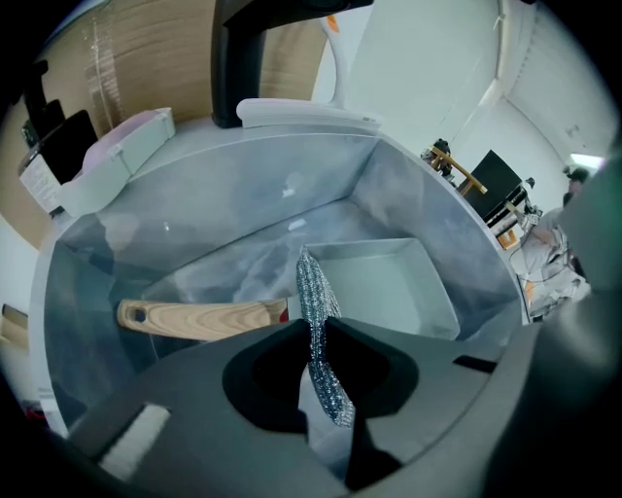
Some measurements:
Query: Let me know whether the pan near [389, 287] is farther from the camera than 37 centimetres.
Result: No.
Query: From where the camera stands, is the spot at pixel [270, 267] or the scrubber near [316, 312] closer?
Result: The scrubber near [316, 312], I think.
